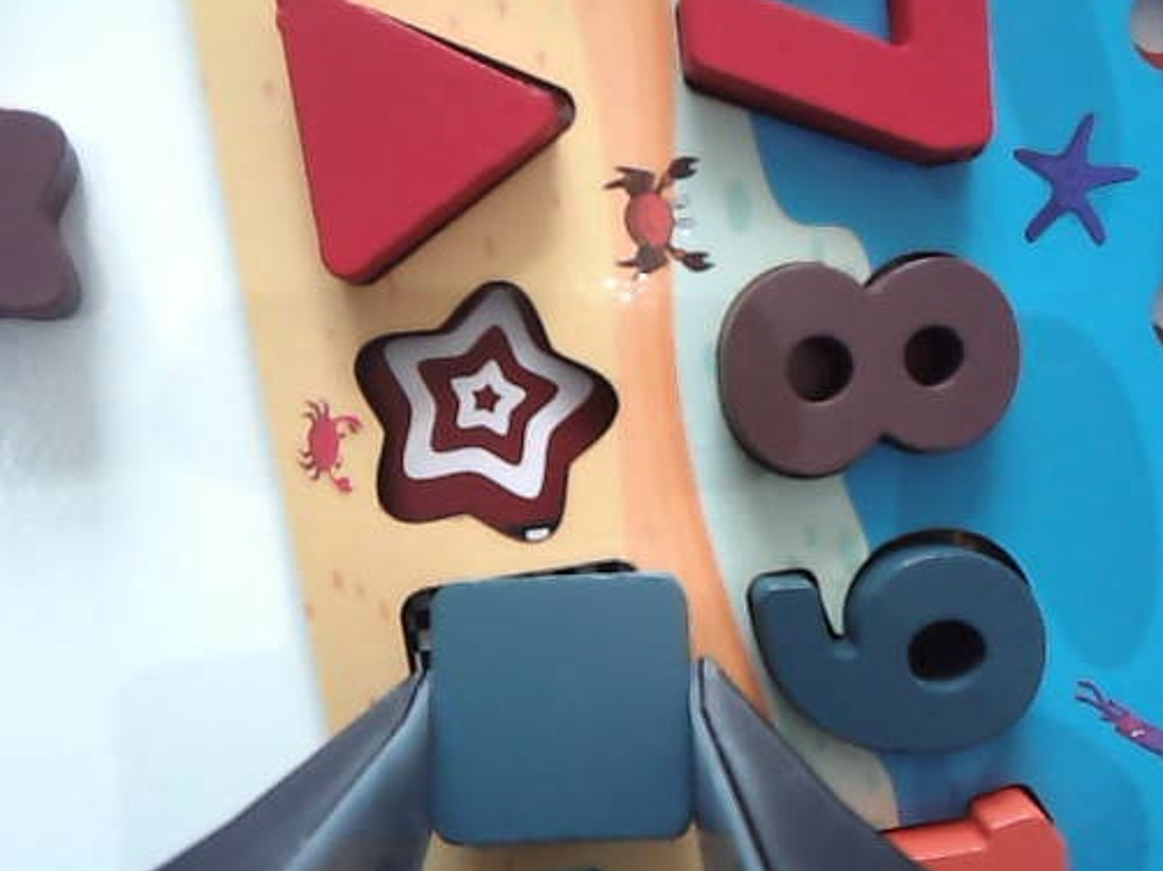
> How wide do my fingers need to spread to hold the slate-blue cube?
2.7cm
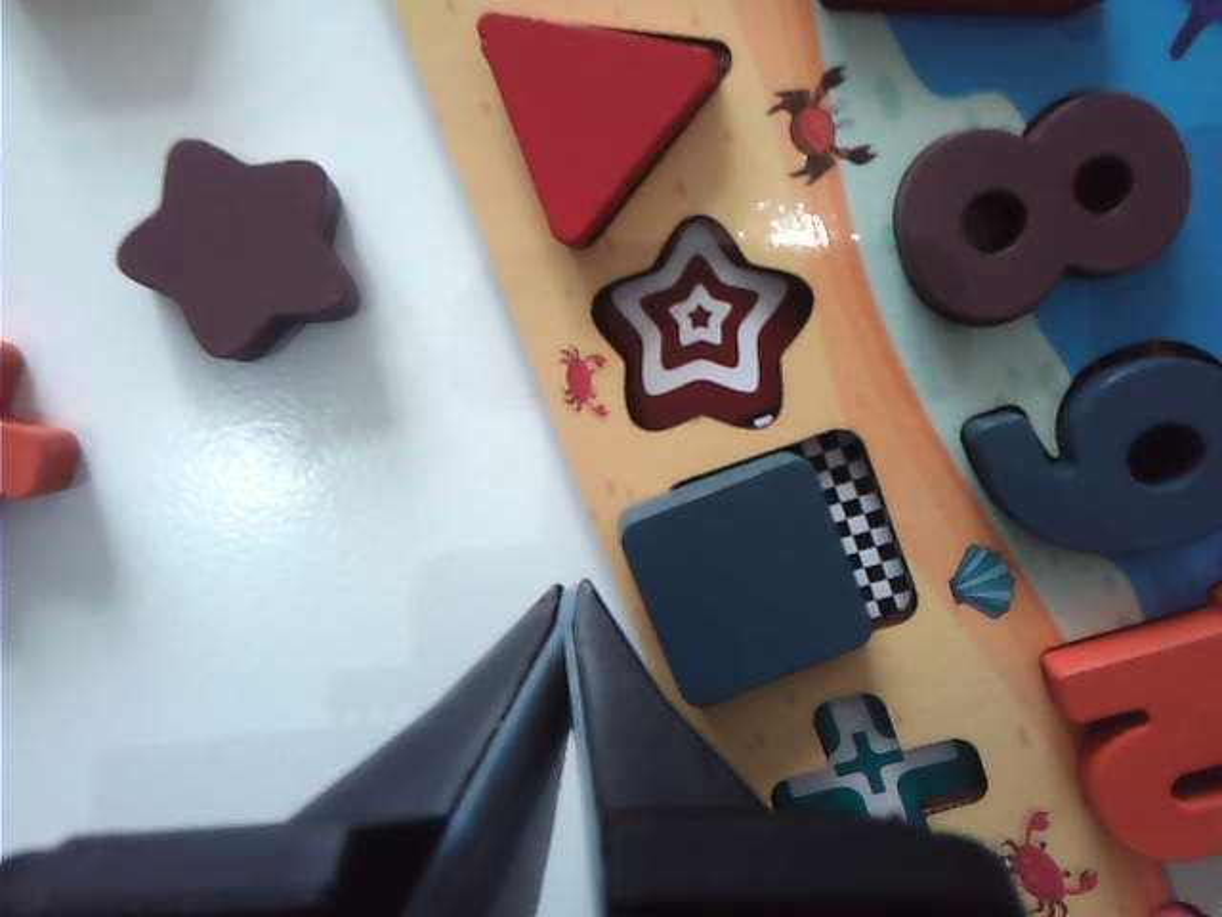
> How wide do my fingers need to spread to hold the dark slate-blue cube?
3.2cm
